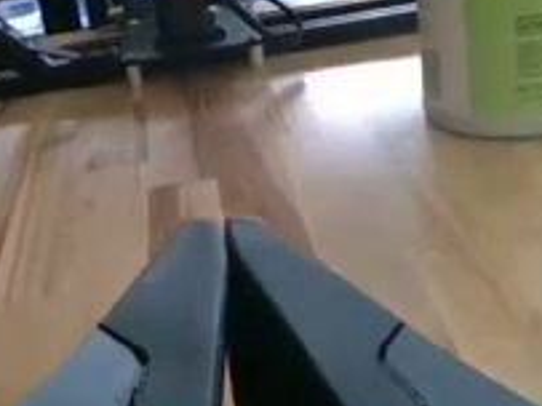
In the depth comparison of pixel column 391, row 84 and pixel column 249, row 6, the closer one is pixel column 391, row 84.
The depth of pixel column 164, row 393 is sixty-four millimetres.
The real-world distance between pixel column 158, row 65 and pixel column 164, row 393 is approximately six hundred seventy-nine millimetres.
